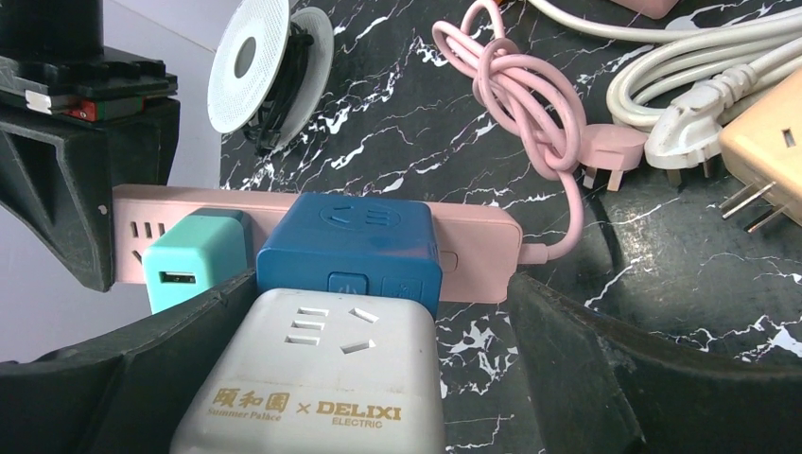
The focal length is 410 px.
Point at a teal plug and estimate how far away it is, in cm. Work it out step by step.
Location: (199, 254)
Edges: (145, 278), (250, 226)
Apparent size = sqrt((250 - 145)**2 + (278 - 226)**2) = 117 px
Real size ~ 4.4 cm
Distance from the camera = focal length * real size / apparent size = 410 * 4.4 / 117 = 15.4 cm
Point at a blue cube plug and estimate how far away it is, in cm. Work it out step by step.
Location: (349, 245)
Edges: (268, 237), (438, 261)
Apparent size = sqrt((438 - 268)**2 + (261 - 237)**2) = 172 px
Real size ~ 5.3 cm
Distance from the camera = focal length * real size / apparent size = 410 * 5.3 / 172 = 12.6 cm
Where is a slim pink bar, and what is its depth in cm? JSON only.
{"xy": [479, 235], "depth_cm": 18.7}
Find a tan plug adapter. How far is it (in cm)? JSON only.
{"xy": [761, 137], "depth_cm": 16.7}
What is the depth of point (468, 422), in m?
0.29
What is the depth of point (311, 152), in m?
0.49
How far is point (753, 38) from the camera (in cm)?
20.5
